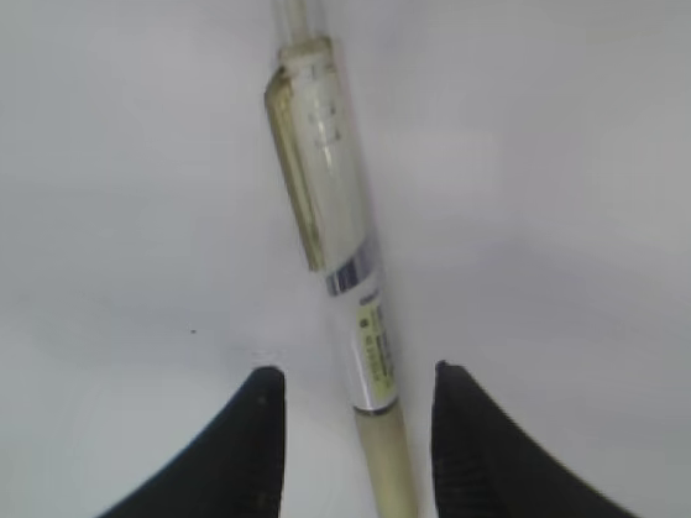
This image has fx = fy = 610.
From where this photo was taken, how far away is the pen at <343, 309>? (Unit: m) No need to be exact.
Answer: 0.13m
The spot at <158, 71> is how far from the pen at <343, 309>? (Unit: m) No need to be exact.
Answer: 0.06m
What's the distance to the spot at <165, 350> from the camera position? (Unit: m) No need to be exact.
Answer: 0.15m
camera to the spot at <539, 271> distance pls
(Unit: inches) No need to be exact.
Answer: 6in
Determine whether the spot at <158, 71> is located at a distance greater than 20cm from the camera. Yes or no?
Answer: No
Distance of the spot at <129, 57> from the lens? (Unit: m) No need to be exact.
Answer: 0.12m
